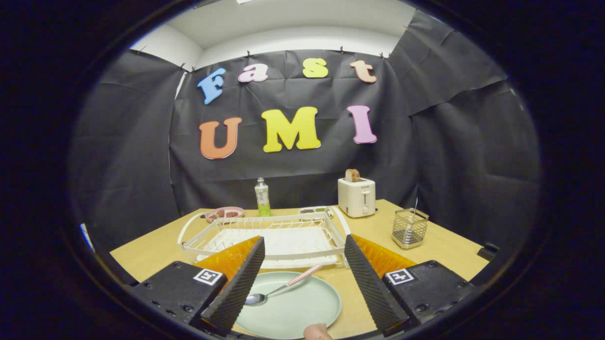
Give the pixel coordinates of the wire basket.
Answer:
(409,228)

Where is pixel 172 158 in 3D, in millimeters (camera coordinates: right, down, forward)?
(-942, -111, 851)

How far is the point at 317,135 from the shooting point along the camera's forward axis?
94.2 centimetres

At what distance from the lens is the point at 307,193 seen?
3.087 feet

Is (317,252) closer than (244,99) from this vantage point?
Yes

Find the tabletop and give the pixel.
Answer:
[149,251]

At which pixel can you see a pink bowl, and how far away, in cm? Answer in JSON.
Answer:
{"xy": [224, 212], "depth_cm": 77.0}

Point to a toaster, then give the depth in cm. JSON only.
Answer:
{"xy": [356, 196], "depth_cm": 61.1}

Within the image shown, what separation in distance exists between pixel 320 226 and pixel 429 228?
16.04 inches

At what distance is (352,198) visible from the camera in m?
0.62

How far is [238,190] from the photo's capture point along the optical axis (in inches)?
35.85

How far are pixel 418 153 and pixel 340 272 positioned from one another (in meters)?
1.07

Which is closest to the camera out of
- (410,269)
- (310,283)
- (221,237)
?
(410,269)

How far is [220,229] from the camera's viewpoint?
0.50 m

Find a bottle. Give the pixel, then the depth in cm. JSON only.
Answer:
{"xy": [262, 198], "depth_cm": 68.2}

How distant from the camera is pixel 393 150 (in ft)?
3.15

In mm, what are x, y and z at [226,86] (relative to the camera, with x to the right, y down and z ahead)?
(-549, -692, 890)

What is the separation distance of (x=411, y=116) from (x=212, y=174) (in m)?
1.46

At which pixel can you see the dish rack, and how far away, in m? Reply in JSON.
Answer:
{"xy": [268, 236], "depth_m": 0.476}

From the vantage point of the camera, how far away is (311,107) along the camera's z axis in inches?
36.89

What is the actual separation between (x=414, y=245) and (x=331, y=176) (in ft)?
2.27

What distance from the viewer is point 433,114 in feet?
2.17

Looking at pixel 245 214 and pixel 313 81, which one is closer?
pixel 245 214
